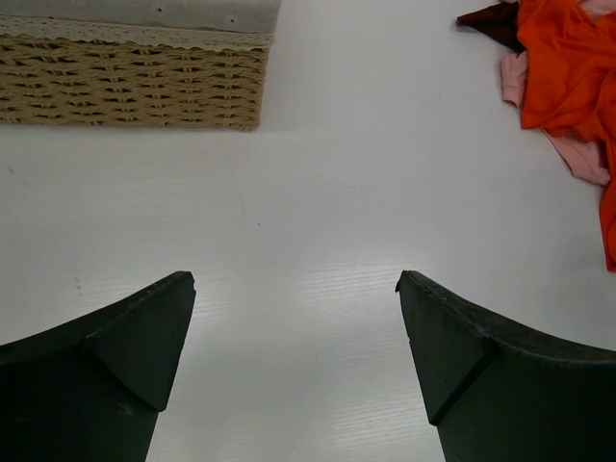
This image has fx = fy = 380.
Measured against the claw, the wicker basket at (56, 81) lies left.
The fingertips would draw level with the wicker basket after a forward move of 8.8 inches.
